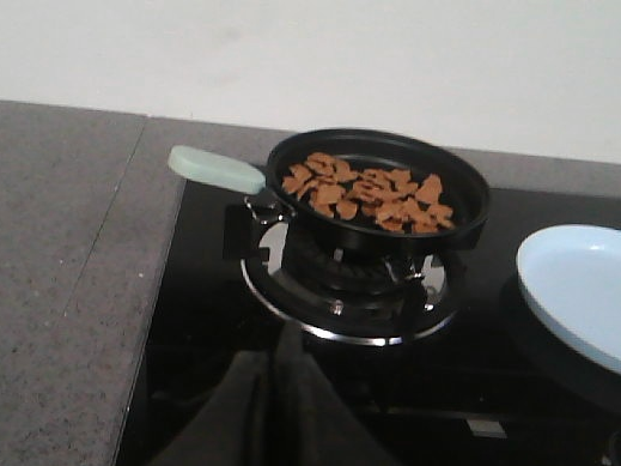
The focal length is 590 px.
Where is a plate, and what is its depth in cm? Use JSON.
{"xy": [591, 280], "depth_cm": 48.2}
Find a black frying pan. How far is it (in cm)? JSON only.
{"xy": [367, 149], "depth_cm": 49.7}
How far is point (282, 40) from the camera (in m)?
0.636
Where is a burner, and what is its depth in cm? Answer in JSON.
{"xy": [346, 296], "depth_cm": 42.0}
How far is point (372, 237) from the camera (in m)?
0.368
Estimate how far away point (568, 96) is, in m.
0.674
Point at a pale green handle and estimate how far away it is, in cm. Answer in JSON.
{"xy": [200, 167], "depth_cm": 35.1}
